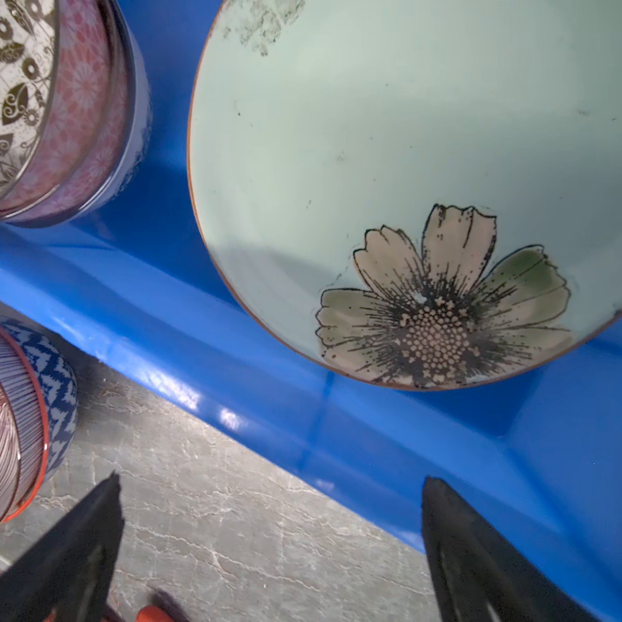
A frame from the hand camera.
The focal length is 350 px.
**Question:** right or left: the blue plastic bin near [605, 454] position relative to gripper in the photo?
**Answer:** right

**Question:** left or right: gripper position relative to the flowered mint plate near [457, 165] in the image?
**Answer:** left

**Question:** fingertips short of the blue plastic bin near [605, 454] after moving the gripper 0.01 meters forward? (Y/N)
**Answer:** Y

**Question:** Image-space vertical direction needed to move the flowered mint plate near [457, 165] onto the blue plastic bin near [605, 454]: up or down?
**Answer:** down

